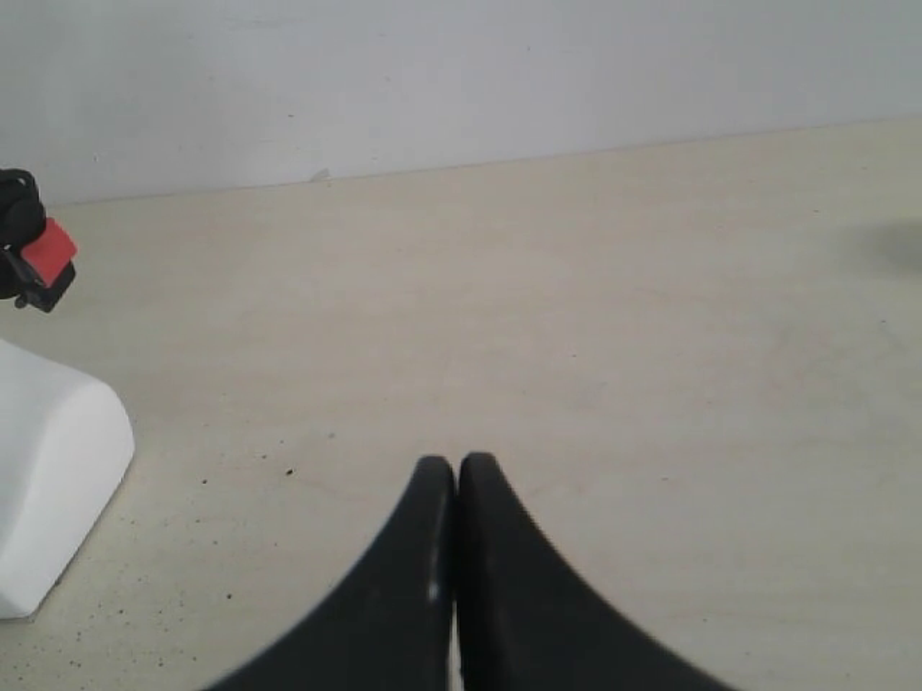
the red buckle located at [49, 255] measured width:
22 mm
